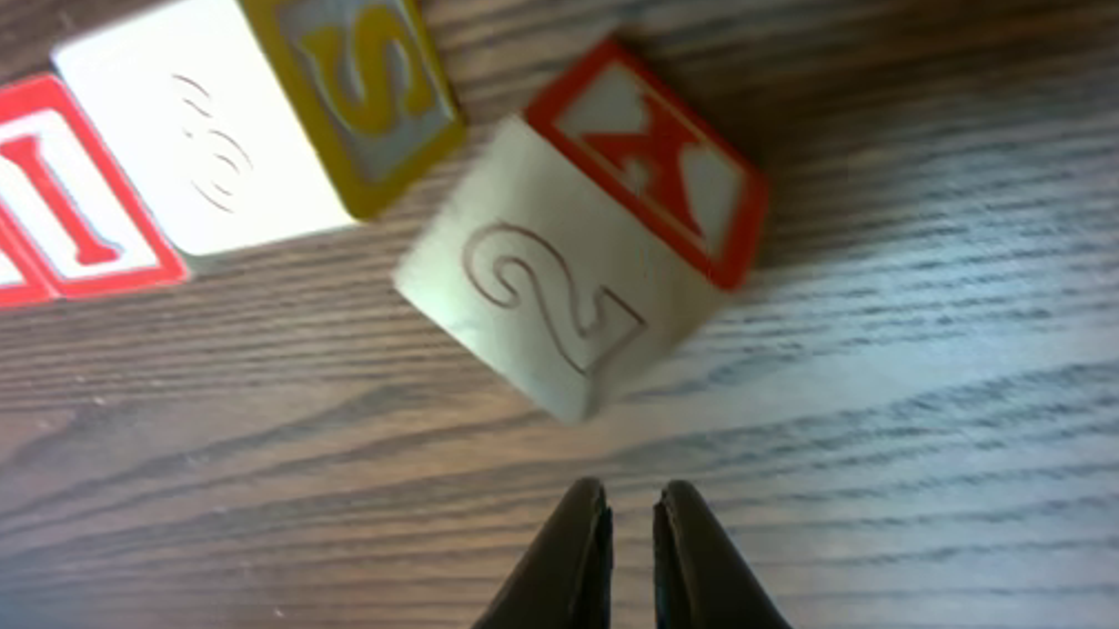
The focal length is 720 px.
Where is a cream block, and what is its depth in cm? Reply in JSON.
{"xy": [558, 281], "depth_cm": 7.8}
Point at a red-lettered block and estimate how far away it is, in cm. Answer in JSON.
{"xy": [36, 214], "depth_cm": 9.9}
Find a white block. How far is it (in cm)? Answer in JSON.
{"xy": [236, 114], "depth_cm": 8.0}
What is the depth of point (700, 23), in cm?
9.0
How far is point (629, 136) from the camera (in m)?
0.08
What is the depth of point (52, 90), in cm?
8.6
